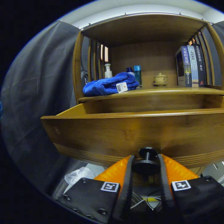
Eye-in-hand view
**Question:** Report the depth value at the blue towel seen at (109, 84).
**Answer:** 12.9 in.

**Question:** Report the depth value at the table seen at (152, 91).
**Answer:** 10.9 in.

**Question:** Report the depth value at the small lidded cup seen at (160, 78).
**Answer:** 19.1 in.

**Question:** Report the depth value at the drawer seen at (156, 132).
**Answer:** 5.1 in.

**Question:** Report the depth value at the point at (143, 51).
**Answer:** 21.8 in.

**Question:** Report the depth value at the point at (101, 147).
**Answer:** 6.9 in.

